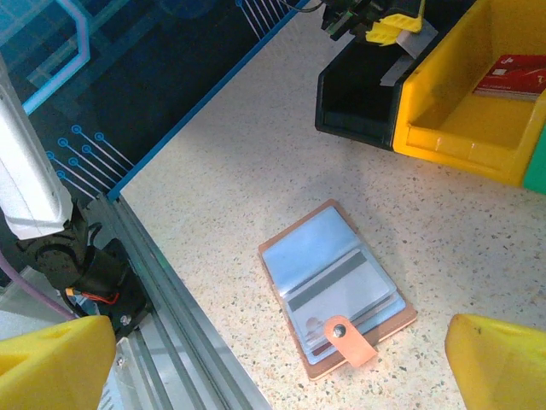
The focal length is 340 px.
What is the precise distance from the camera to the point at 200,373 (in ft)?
1.102

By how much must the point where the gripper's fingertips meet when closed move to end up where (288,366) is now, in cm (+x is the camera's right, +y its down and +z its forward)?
(1.2, 10.6, 20.4)

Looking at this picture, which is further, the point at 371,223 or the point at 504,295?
the point at 371,223

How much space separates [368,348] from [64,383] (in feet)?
0.744

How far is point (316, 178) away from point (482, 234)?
19.5cm

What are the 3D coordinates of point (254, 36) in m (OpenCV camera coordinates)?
(-0.048, -0.423, 0.817)

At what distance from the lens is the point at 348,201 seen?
37.3 centimetres

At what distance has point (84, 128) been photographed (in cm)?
67.8

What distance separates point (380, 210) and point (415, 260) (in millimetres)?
68

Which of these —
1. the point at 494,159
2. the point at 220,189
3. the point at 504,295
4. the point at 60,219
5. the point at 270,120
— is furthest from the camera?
the point at 270,120

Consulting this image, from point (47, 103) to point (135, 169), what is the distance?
20.3cm

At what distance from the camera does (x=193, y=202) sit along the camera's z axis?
1.729 ft

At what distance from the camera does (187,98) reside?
0.779m

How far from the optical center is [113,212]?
652 mm

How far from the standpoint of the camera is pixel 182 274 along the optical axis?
44.0 centimetres

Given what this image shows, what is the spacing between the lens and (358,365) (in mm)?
258

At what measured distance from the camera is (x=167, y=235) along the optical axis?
51.0cm

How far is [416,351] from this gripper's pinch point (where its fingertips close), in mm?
207

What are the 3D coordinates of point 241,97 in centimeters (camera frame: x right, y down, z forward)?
(-6.4, -21.9, 66.0)

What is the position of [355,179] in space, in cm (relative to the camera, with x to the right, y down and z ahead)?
(9.4, -3.3, 38.6)

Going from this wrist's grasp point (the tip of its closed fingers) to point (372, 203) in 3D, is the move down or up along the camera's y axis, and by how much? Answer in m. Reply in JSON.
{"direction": "up", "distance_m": 0.040}

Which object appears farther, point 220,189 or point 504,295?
point 220,189

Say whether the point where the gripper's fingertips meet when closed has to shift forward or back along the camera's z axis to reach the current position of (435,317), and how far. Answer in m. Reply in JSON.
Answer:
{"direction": "forward", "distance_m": 0.167}

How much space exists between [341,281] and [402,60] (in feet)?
1.100

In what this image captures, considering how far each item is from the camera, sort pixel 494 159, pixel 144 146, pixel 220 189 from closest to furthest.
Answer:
pixel 494 159 < pixel 220 189 < pixel 144 146

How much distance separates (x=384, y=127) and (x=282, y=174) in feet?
0.510
